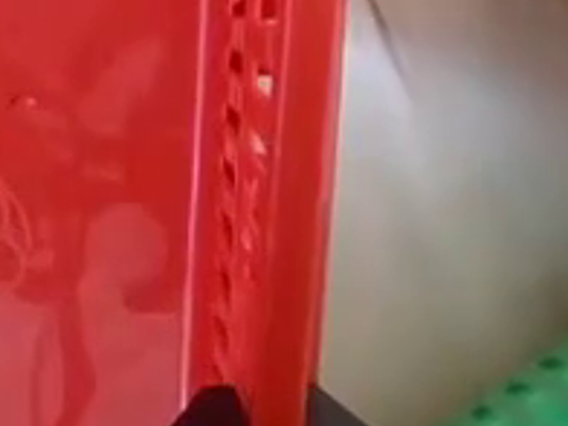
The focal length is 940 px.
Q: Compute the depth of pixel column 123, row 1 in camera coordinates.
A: approximately 0.154 m
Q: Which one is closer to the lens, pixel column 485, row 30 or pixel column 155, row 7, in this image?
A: pixel column 155, row 7
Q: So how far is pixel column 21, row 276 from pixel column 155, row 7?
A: approximately 0.052 m
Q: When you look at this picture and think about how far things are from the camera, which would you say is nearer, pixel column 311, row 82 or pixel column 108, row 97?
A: pixel column 311, row 82
